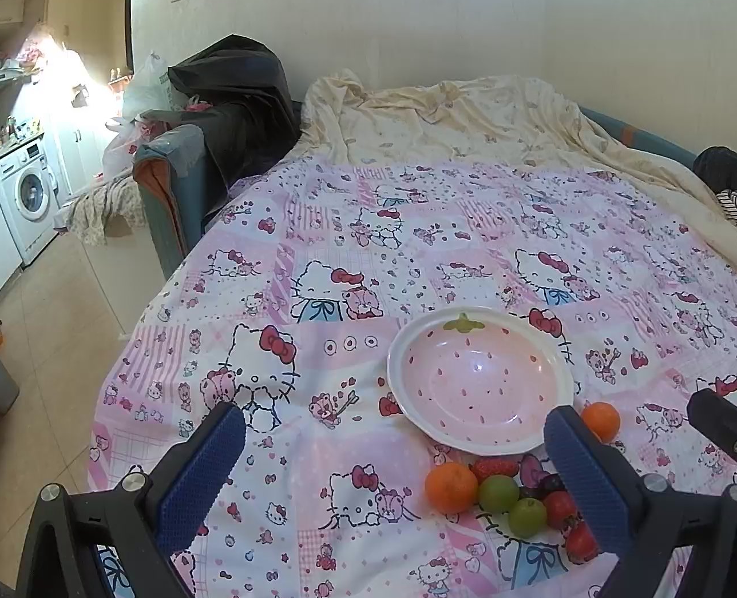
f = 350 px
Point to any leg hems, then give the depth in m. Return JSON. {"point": null, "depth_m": null}
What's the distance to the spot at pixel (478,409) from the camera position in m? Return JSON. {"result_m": 0.330}
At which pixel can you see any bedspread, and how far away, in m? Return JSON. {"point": [289, 511], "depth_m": 0.235}
